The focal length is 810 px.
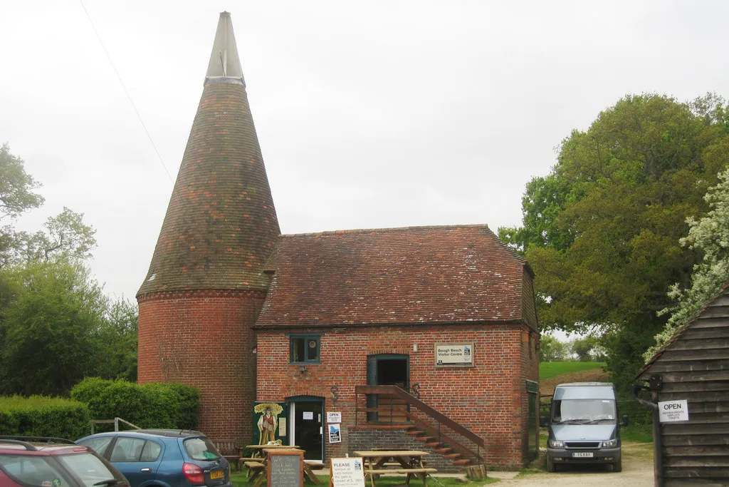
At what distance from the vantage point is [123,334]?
42312 millimetres

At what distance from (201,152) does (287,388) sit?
894 cm

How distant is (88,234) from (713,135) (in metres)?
37.7

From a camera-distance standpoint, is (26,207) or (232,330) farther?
(26,207)

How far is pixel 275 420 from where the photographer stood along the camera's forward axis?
77.6ft

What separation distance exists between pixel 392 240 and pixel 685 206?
454 inches

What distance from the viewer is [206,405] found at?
24875mm

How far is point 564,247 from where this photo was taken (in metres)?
41.4

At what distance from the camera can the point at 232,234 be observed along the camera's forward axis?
87.0 feet

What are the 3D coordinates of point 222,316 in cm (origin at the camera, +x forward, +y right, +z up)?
(2531, -446, -228)

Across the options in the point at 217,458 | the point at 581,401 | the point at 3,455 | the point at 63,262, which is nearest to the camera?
the point at 3,455

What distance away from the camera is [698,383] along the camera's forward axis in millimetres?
13125

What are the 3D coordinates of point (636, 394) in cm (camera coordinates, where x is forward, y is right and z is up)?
(1349, 454, -252)

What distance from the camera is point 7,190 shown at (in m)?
45.6

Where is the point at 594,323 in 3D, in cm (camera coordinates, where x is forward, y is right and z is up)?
(3625, 1035, -358)

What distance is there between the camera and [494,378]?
22516 millimetres

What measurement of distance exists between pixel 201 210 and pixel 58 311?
493 inches

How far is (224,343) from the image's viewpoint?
25.2m

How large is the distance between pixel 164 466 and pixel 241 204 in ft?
48.2

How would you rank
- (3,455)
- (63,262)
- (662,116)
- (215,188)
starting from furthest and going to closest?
(63,262) → (662,116) → (215,188) → (3,455)

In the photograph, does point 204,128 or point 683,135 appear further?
point 683,135

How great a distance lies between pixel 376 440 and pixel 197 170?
37.3 feet

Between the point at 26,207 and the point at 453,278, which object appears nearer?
the point at 453,278
